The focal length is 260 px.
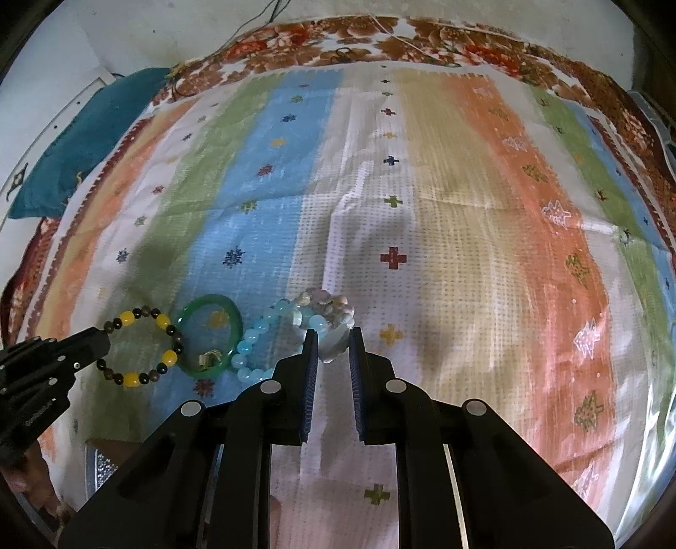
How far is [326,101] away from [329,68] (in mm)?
185

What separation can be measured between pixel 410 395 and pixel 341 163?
24.3 cm

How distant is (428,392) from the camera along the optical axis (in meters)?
0.154

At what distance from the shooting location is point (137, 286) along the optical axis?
9.02 inches

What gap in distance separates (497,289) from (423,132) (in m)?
0.209

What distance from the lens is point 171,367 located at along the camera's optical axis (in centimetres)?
18.5

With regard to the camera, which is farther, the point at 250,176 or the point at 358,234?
the point at 250,176

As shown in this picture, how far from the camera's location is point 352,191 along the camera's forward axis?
0.236 meters

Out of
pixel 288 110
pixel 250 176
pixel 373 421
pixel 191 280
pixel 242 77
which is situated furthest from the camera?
pixel 242 77

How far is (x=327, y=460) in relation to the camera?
14.1 cm

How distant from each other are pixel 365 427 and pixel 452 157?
10.89 inches

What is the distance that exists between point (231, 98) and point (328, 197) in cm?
38.6

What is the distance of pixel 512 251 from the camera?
188 millimetres

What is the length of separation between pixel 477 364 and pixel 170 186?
0.412m

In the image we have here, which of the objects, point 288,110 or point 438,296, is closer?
point 438,296

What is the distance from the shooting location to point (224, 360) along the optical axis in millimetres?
183

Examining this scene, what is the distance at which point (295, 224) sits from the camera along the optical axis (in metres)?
0.230

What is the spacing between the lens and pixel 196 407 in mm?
62

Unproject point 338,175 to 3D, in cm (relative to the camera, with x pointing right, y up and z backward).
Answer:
(0.1, 10.1, -24.9)

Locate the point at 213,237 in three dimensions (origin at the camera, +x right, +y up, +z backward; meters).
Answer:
(-0.126, 0.040, -0.241)

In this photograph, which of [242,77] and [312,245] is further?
[242,77]

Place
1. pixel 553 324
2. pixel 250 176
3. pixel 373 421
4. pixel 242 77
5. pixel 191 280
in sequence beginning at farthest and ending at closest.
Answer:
1. pixel 242 77
2. pixel 250 176
3. pixel 191 280
4. pixel 553 324
5. pixel 373 421

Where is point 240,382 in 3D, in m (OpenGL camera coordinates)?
(-0.073, -0.080, -0.175)
